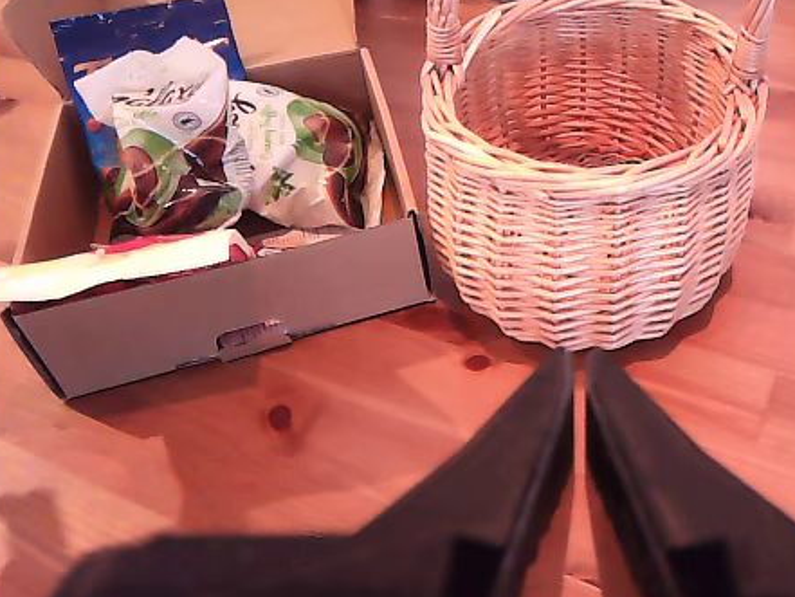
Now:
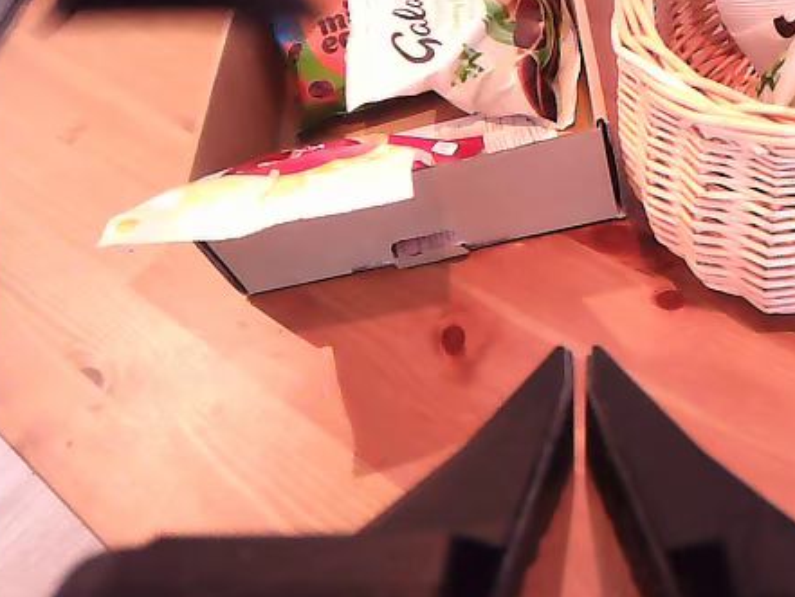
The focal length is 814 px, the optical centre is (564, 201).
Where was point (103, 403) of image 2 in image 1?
out of view
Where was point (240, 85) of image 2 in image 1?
[60, 202]
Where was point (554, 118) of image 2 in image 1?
[362, 226]
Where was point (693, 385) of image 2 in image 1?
hidden
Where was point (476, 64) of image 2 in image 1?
[288, 183]
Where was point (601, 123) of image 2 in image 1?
[411, 214]
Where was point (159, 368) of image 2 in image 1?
out of view
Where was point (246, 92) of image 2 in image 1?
[65, 210]
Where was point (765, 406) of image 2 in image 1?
hidden
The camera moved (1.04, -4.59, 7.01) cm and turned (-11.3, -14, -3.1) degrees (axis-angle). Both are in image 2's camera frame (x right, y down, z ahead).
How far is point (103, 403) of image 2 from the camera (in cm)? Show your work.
In image 1: out of view, so can't triangulate
Depth ≈ 38.4 cm
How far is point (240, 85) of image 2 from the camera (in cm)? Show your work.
In image 1: (60, 202)
Lens distortion: small
With the camera's turn undone = (60, 202) rotated by (11.3, 14, 3.1) degrees = (301, 27)
Shift in x = 301 − 240 = 61 px
Pixels from centre = 301 − 564 = -263 px
Depth = (focal length × move right − pixels from centre × move ahead) / shift = (814 × 1.04 − (-263) × 7.01) / 61 = (846.56 − (-1843.63)) / 61 = 2690.19 / 61 = 44.1 cm
